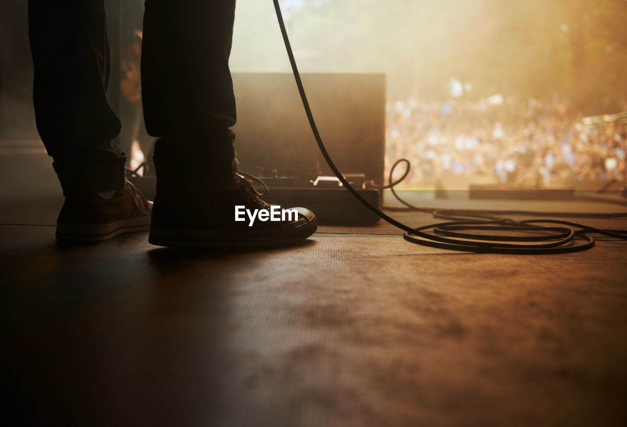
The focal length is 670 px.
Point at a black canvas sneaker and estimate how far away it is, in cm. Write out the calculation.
Location: (227, 219)
Edge pixels: (153, 216), (316, 221)
Span in the image = √((316 − 153)² + (221 − 216)²) = 163 px
Physical span ≈ 27.1 cm
Distance = focal length × physical span ÷ span in the image = 670 × 27.1 ÷ 163 = 111.4 cm
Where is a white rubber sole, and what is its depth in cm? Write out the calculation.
Location: (234, 235)
Edge pixels: (148, 240), (315, 231)
Span in the image = √((315 − 148)² + (240 − 231)²) = 167 px
Physical span ≈ 28.0 cm
Distance = focal length × physical span ÷ span in the image = 670 × 28.0 ÷ 167 = 112.3 cm
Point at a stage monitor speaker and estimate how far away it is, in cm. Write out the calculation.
Location: (291, 130)
Edge pixels: (237, 122), (384, 127)
Span in the image = √((384 − 237)² + (127 − 122)²) = 147 px
Physical span ≈ 50.0 cm
Distance = focal length × physical span ÷ span in the image = 670 × 50.0 ÷ 147 = 227.9 cm
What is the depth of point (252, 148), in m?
2.259
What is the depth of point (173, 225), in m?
1.097
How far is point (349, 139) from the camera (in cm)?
229.6
